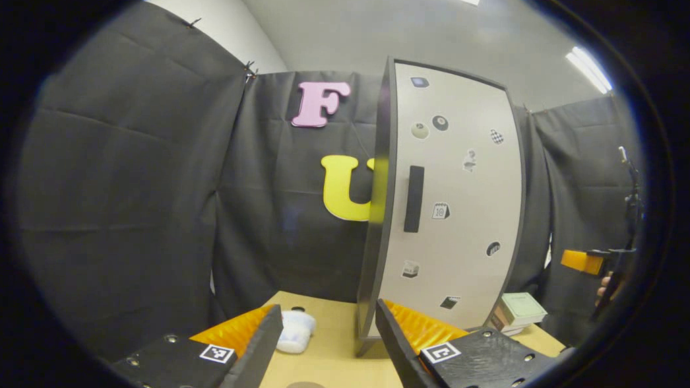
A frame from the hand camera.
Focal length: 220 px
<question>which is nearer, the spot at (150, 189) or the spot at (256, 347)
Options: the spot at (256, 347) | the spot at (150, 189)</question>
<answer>the spot at (256, 347)</answer>
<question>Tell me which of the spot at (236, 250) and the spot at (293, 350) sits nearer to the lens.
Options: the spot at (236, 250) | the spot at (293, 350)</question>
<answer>the spot at (293, 350)</answer>
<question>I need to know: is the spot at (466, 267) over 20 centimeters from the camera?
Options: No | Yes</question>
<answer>Yes</answer>
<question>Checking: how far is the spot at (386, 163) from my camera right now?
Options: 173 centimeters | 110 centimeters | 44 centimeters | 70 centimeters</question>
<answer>44 centimeters</answer>
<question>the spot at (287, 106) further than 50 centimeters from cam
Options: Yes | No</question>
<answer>Yes</answer>
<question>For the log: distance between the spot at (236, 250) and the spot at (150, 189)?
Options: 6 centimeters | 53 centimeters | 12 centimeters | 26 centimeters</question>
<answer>53 centimeters</answer>
